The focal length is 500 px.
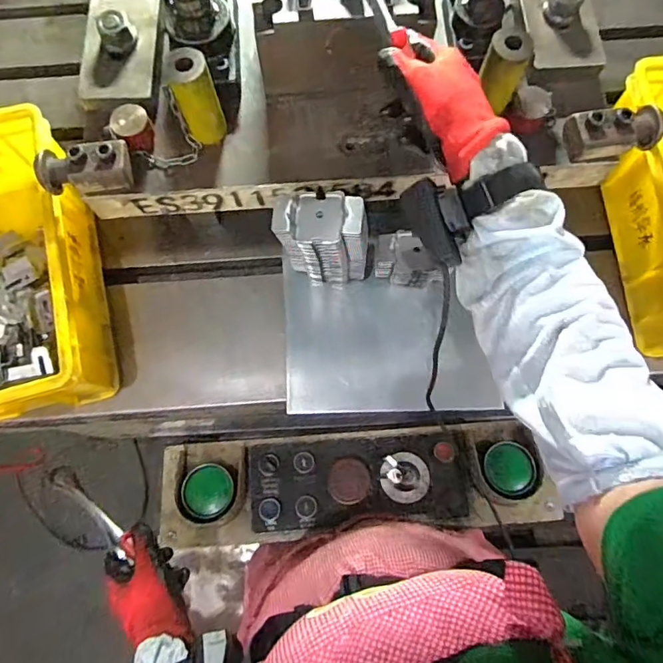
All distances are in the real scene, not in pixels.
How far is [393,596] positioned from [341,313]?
1.254 ft

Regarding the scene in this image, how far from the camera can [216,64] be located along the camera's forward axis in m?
0.542

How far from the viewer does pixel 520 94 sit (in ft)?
1.717

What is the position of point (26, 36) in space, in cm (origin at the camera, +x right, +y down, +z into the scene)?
(-47.8, -46.3, 77.7)

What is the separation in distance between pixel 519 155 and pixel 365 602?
32.8 centimetres

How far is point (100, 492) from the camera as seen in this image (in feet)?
5.294

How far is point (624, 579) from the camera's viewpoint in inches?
10.08

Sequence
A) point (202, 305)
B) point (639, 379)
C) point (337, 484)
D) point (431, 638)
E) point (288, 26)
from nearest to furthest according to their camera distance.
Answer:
point (431, 638)
point (639, 379)
point (288, 26)
point (202, 305)
point (337, 484)

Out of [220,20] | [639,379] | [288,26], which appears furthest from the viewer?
[220,20]

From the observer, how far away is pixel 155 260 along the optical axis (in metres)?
0.658

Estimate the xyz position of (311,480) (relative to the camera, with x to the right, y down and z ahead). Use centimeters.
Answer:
(-2.9, 21.1, 70.2)

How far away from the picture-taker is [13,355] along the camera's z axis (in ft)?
1.820

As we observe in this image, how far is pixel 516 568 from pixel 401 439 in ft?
1.519

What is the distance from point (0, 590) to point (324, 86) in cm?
182.1

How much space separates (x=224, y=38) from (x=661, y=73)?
528 mm

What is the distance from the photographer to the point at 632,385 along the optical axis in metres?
0.325

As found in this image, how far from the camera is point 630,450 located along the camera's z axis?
0.932 feet

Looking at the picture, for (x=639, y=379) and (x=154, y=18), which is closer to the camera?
(x=639, y=379)

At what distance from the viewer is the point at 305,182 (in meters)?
0.548

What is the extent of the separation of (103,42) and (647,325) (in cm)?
72.0

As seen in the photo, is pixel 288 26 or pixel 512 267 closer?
pixel 512 267

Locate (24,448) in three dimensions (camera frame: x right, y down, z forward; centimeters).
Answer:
(-80.1, 30.7, 129.2)
